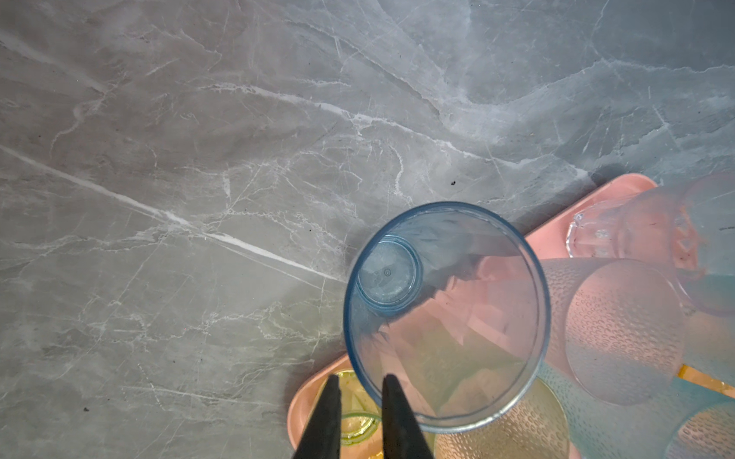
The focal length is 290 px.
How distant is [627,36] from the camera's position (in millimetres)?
282

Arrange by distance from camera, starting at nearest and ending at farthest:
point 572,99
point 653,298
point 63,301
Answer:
1. point 653,298
2. point 63,301
3. point 572,99

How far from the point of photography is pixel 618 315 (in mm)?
164

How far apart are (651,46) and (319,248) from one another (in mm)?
370

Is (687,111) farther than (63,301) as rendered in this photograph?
Yes

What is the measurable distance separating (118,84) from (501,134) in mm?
325

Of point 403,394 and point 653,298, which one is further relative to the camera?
point 653,298

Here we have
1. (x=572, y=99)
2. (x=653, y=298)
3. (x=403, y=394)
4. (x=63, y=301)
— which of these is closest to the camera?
(x=403, y=394)

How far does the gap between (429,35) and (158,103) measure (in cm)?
23.7

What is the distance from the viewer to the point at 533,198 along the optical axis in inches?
10.56

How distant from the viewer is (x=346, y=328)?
0.109 meters

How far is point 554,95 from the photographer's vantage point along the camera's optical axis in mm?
272

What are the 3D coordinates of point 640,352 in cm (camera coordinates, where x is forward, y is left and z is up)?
(16.6, -15.4, -6.5)

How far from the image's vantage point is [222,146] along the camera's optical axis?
23.8cm

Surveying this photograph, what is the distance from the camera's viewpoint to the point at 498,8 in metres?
0.267

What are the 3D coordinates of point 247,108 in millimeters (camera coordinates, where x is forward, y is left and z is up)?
(240, 100, 95)

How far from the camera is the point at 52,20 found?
0.224 meters

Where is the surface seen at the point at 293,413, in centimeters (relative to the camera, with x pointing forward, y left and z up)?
(23.2, 5.9, -13.8)

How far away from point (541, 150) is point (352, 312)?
9.89 inches

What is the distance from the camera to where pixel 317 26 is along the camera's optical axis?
0.814ft

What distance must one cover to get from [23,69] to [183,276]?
19.4cm

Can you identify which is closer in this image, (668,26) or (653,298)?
(653,298)

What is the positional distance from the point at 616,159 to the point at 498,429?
0.265 meters
